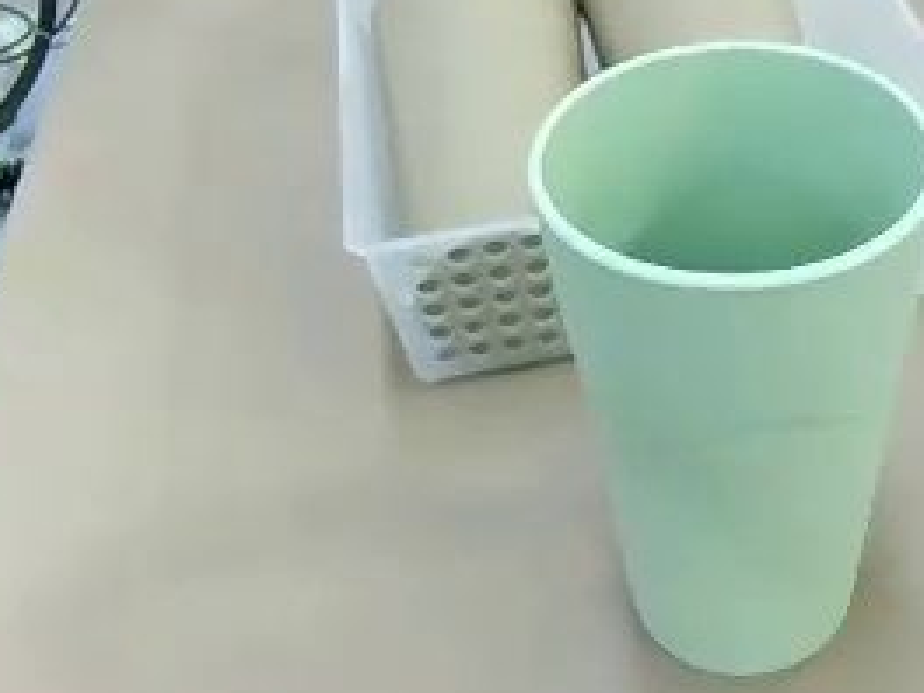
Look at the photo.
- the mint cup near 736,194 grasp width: 7.4 cm
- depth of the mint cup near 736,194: 30.6 cm
